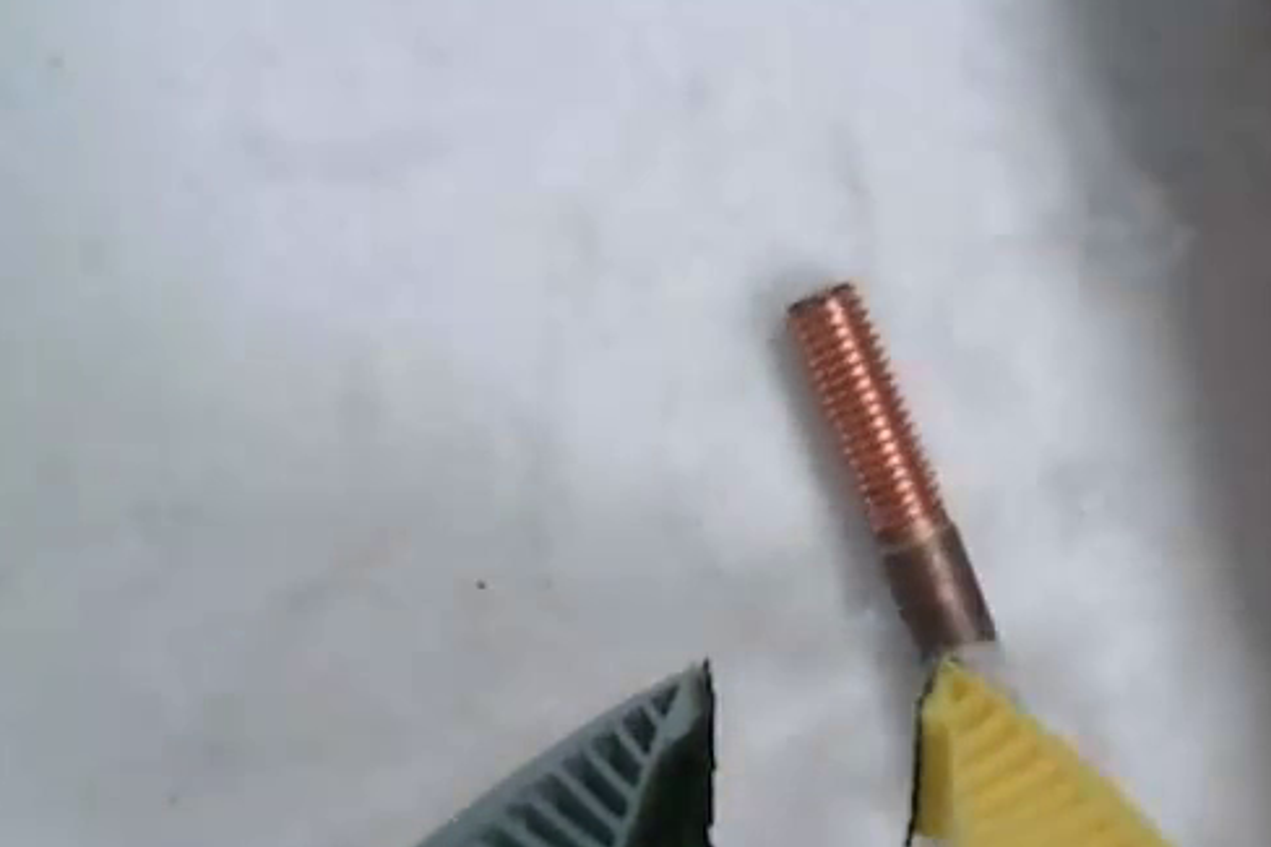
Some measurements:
Q1. What's the overall length of the copper bolt @ <933, 587>? Answer in a sentence.
A1. The real-world length of the copper bolt @ <933, 587> comes to approximately 4.3 cm.

Q2. What's the range from the camera to the copper bolt @ <933, 587>? Answer in a sentence.
A2. The z-distance from the camera to the copper bolt @ <933, 587> is 13.0 cm.

